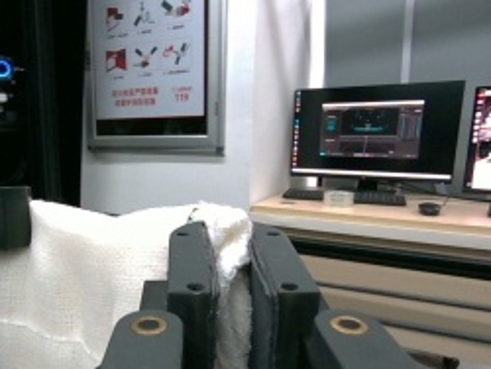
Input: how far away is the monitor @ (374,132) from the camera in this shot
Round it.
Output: Roughly 165 cm from the viewpoint.
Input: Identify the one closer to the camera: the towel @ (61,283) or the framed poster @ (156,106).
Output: Should be the towel.
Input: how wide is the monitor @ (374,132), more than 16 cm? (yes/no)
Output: yes
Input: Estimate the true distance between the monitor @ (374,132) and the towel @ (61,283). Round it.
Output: ~173 cm
